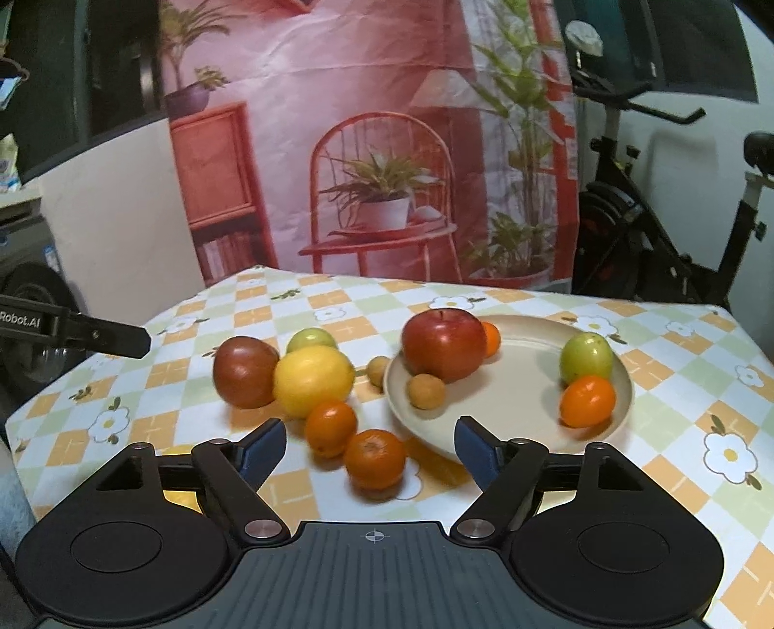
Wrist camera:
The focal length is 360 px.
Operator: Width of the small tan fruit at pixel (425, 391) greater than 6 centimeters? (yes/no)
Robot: No
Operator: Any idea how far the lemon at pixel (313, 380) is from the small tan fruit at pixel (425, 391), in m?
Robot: 0.082 meters
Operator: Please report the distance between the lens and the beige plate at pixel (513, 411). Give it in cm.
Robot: 25.3 centimeters
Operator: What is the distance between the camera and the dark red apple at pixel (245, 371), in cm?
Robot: 27.7 centimeters
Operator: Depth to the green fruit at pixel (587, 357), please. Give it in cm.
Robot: 23.6 centimeters
